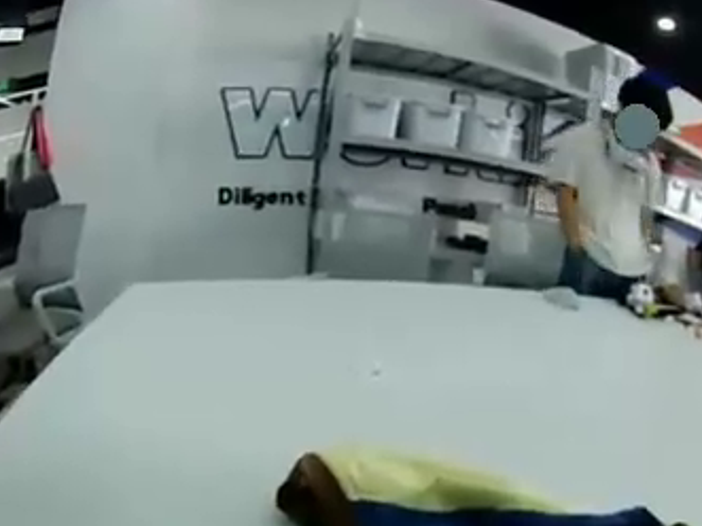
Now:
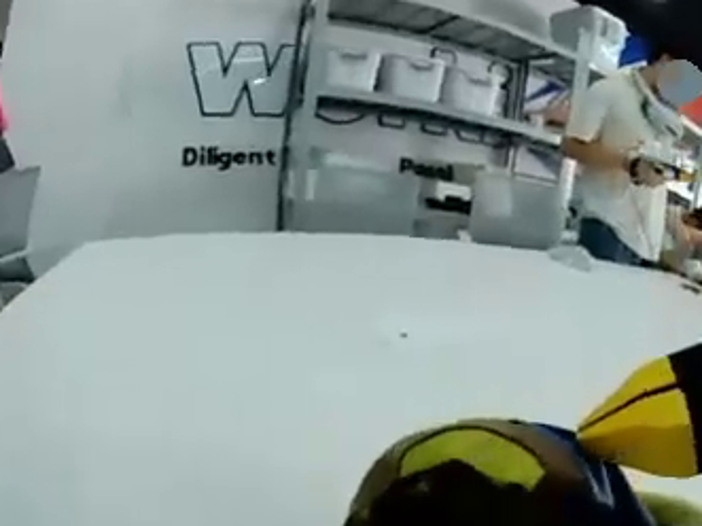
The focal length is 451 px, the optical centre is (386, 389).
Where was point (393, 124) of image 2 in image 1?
[416, 165]
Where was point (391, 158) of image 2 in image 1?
[414, 198]
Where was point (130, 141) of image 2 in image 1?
[169, 180]
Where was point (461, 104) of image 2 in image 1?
[478, 148]
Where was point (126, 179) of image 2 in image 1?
[166, 216]
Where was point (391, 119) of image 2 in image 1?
[414, 161]
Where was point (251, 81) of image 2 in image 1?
[282, 125]
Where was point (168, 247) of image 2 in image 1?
[205, 292]
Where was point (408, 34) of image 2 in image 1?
[428, 78]
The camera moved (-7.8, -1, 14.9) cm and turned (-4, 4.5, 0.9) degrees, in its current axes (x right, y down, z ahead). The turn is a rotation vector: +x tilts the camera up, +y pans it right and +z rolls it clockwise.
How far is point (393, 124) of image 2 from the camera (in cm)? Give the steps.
In image 1: (416, 165)
Lens distortion: too large to triangulate
Estimated depth ≈ 240.1 cm
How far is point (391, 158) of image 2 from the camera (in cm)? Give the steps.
In image 1: (414, 198)
Lens distortion: too large to triangulate
Estimated depth ≈ 250.6 cm
